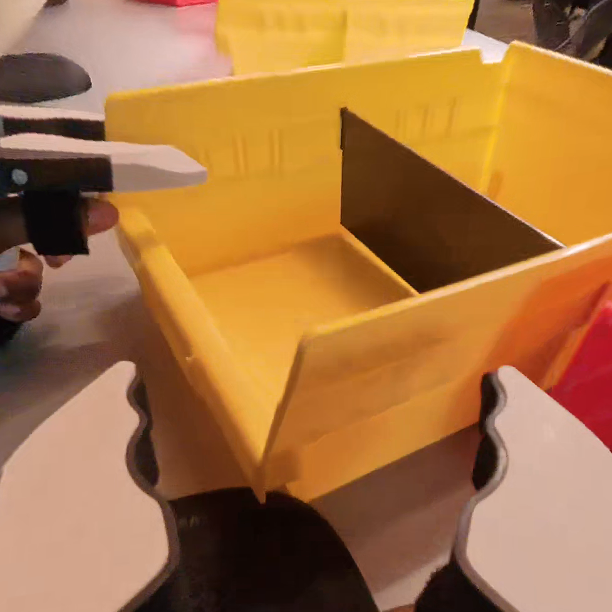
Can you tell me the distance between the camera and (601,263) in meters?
0.17

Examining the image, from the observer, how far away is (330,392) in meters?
0.15

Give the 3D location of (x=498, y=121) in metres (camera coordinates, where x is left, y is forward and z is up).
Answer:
(-0.143, 0.398, 0.129)

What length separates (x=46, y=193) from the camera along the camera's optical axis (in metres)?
0.23

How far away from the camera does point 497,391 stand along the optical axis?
0.359ft

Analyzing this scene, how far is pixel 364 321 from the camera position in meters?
0.14

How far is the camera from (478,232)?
24.8cm

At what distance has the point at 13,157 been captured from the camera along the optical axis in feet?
0.68

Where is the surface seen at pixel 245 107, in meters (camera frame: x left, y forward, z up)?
(0.032, 0.303, 0.104)

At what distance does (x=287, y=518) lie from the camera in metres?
0.18

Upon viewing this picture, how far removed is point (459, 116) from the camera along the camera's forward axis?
1.245 ft
